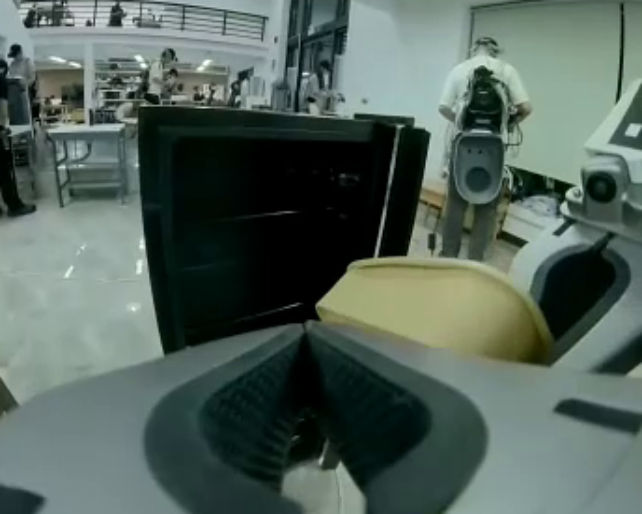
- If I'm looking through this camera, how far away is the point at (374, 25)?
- 3342 millimetres
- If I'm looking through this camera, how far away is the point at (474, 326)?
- 117 millimetres
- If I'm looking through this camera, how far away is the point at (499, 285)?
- 118 millimetres
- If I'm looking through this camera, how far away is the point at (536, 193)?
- 2751 millimetres
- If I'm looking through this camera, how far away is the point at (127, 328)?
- 1275 millimetres
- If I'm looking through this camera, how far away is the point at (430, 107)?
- 3190 millimetres
